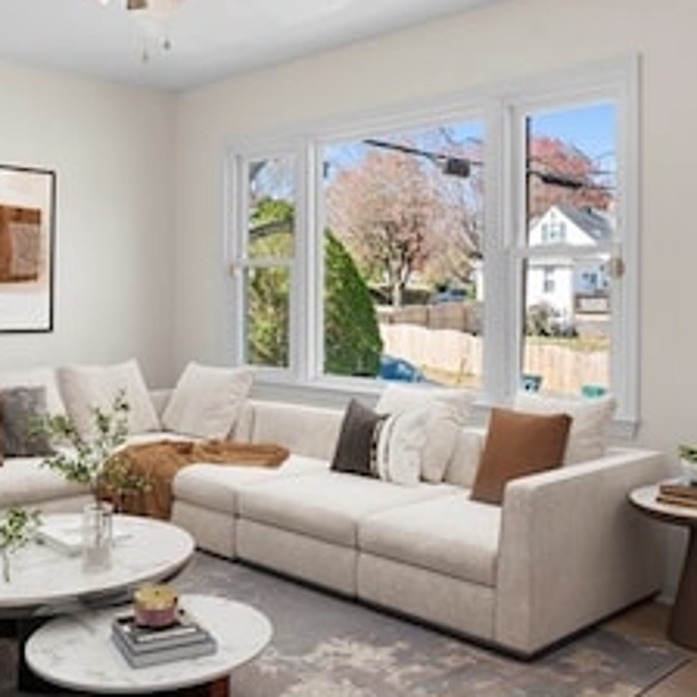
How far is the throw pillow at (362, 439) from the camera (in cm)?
431.6
